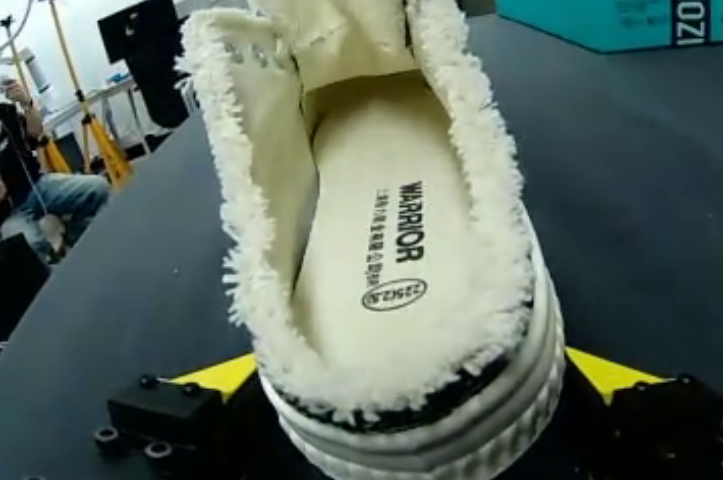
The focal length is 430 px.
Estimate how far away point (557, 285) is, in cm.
13.3
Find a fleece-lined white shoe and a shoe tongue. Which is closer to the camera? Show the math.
Fleece-lined white shoe: pixel (394, 293), depth ≈ 9.2 cm
Shoe tongue: pixel (322, 9), depth ≈ 14.4 cm
Depths: 9.2 < 14.4
Closer: fleece-lined white shoe
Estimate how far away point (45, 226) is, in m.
1.508
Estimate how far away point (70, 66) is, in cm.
213.0
